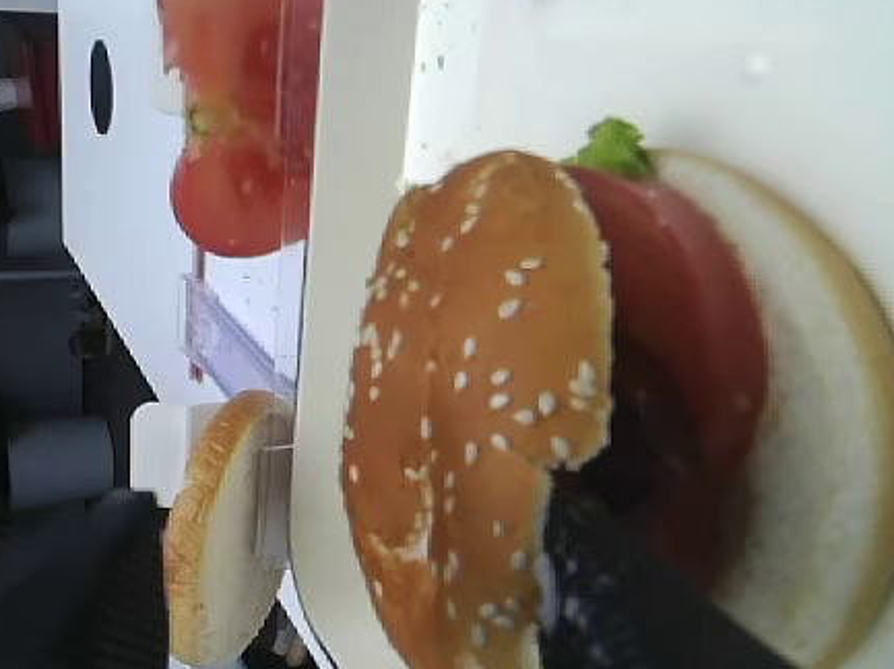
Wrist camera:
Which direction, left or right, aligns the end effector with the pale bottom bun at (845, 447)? My answer: right.
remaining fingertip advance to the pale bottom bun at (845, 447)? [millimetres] Roughly 27mm.
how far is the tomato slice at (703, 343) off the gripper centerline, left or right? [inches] 2.1in right, roughly.
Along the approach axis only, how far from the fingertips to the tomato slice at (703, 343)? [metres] Something like 0.041m.
